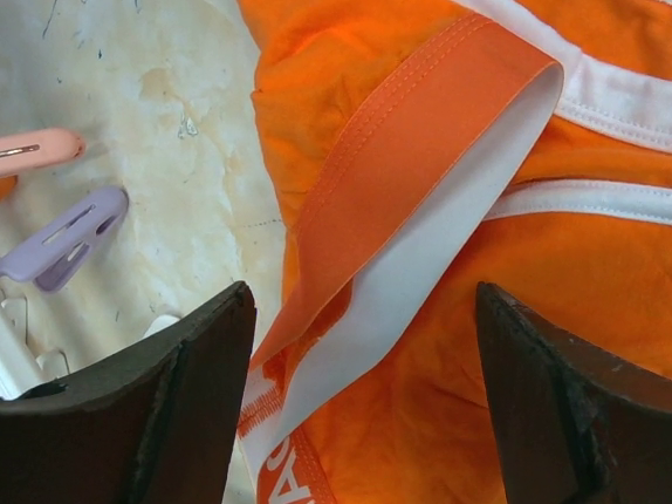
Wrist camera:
Can you say whether moving the gripper left would take it away from the salmon-pink clip at (29, 150)? Format: JSON
Answer:
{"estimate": false}
Do your fingertips sit right of the purple clip at (43, 260)? Format: JSON
Answer:
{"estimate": true}
Would the gripper's fingertips be past the purple clip at (43, 260) after a 1 inch push forward? Format: JSON
Answer:
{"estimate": false}
So if the arm pushes the gripper 2 inches forward, do the fingertips end up past the salmon-pink clip at (29, 150) or not? Format: JSON
Answer:
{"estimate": false}
To bring the salmon-pink clip at (29, 150) over to the purple clip at (43, 260), does the robot need to move it down or up in the image? Format: JSON
Answer:
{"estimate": "down"}
